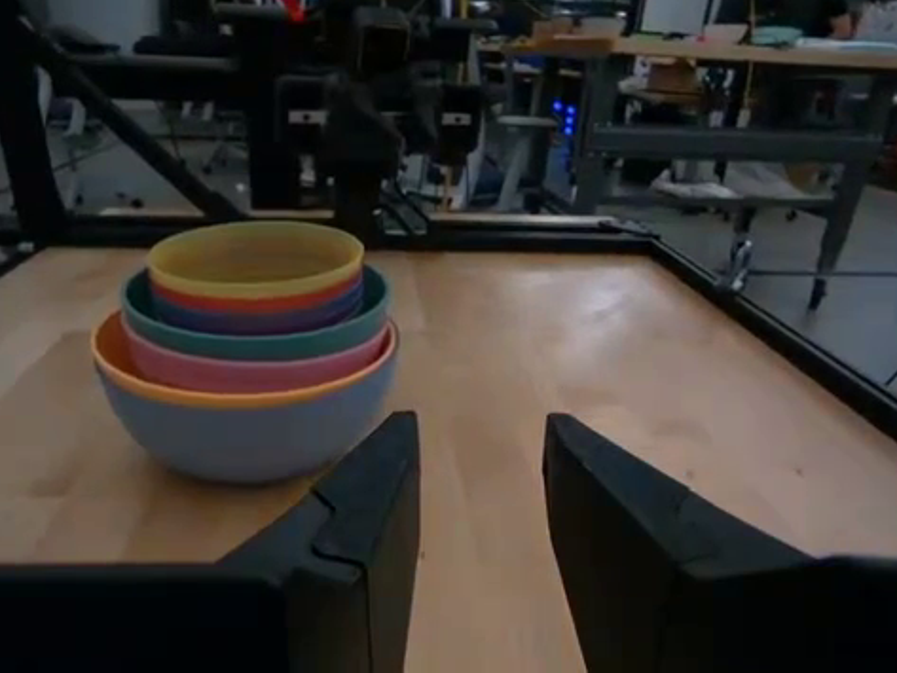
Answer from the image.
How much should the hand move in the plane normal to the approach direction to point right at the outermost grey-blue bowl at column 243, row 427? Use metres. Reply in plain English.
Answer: It's 0.095 m left and 0.093 m down in the gripper's frame.
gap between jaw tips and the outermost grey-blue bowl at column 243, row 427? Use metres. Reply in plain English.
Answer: 0.217 m in a straight line.
